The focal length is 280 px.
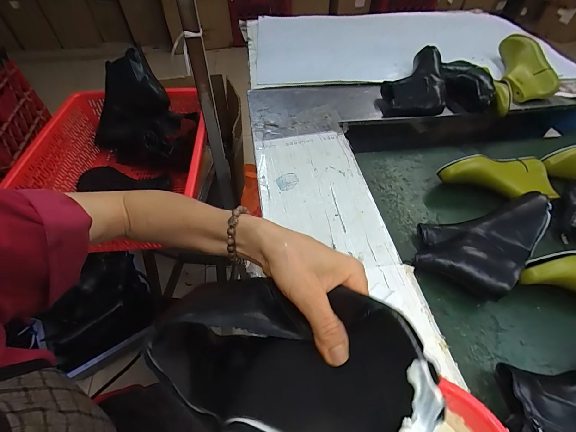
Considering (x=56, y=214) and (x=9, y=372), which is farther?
(x=56, y=214)

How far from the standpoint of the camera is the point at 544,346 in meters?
0.450

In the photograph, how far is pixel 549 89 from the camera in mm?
834

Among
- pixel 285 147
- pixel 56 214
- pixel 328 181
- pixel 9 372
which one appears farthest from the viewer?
pixel 285 147

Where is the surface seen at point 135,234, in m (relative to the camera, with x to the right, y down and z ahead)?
(-0.193, 0.023, 0.361)

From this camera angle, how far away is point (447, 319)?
0.473 metres

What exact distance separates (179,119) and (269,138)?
0.803 feet

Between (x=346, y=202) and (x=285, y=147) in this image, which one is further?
(x=285, y=147)

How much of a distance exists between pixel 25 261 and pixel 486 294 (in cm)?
58.7

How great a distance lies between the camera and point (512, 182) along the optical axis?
0.610 metres

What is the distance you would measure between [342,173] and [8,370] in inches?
22.84

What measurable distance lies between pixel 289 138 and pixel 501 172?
1.579ft

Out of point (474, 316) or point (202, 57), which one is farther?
point (202, 57)

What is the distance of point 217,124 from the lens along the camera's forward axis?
0.687 meters

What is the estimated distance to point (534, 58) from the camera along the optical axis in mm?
857

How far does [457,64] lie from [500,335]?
2.559 ft

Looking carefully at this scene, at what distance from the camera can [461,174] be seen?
621 mm

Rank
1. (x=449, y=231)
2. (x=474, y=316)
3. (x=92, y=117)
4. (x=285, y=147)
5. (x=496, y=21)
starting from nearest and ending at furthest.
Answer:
(x=474, y=316), (x=449, y=231), (x=285, y=147), (x=92, y=117), (x=496, y=21)

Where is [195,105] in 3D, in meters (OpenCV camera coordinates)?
(-0.265, -0.318, 0.819)

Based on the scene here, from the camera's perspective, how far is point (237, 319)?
22.7 cm

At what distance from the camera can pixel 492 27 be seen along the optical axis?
125.5 centimetres

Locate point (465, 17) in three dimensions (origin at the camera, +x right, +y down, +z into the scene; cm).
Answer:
(77.4, -86.6, 124.4)

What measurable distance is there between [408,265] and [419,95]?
1.720 feet
